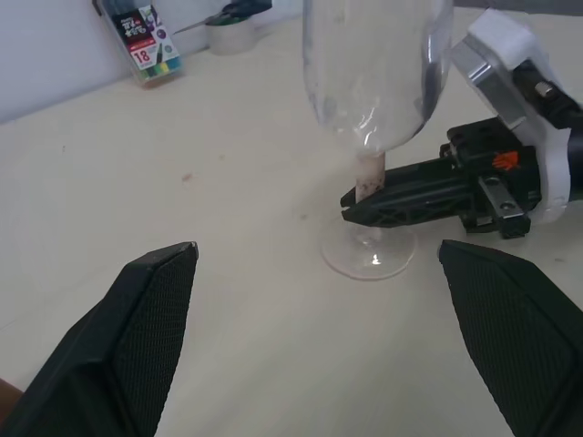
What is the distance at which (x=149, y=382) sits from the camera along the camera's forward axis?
0.07 metres

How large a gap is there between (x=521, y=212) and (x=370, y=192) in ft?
0.26

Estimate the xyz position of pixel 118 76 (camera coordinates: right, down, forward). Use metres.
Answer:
(-0.285, -0.233, 0.588)

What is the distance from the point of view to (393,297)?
22.3cm

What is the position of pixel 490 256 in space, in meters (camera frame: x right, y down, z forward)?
(0.045, 0.009, 0.082)

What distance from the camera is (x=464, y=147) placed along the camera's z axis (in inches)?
8.01

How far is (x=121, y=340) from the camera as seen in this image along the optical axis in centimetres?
6.0

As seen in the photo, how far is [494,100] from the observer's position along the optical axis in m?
0.17

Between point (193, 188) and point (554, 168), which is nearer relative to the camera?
point (554, 168)

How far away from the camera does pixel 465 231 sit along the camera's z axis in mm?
246

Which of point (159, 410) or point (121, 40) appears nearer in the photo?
point (159, 410)

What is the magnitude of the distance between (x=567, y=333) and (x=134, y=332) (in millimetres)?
74

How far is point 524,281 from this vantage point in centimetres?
7.1

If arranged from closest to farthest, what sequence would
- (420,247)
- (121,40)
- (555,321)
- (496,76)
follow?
(555,321)
(496,76)
(420,247)
(121,40)

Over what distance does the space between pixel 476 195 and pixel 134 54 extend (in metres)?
0.51

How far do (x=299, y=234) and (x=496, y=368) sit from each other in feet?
0.67

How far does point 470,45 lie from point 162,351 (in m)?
0.18

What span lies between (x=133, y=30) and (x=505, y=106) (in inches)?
20.44

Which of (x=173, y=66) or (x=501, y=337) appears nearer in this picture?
(x=501, y=337)

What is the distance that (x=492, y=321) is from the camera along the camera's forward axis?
0.254 feet

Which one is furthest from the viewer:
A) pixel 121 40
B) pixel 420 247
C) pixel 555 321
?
pixel 121 40

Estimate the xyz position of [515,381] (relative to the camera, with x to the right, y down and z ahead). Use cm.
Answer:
(4.3, 3.2, 7.0)

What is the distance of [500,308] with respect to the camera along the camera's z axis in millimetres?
74
